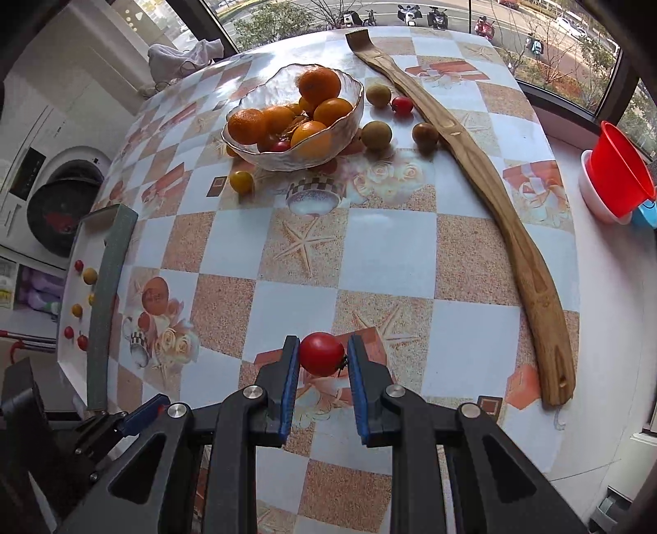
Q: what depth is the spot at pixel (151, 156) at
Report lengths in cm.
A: 31.6 cm
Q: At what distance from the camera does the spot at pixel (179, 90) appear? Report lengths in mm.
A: 364 mm
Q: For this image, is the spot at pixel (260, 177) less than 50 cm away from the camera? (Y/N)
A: Y
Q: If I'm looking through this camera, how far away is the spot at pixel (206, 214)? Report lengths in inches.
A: 9.1 in
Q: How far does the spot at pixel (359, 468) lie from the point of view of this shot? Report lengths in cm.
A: 14.0 cm
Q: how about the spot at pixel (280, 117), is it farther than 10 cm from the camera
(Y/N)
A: Y
